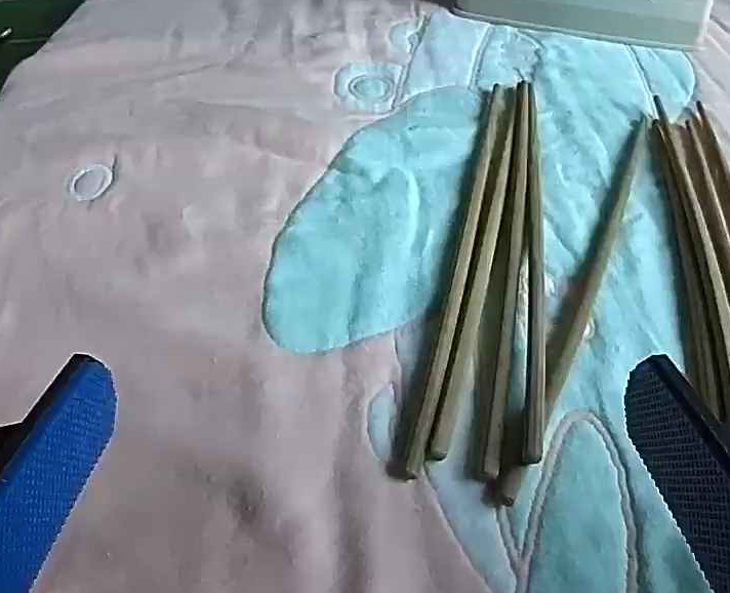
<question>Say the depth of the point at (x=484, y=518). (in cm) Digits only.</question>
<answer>20.2</answer>
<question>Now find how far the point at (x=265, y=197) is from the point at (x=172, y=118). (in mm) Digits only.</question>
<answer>90</answer>
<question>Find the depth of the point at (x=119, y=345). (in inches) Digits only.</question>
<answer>9.6</answer>
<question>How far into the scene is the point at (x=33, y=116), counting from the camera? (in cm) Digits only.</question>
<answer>34.6</answer>
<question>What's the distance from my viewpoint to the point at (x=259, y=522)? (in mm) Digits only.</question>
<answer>201</answer>
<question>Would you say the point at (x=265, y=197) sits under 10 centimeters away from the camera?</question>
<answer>No</answer>
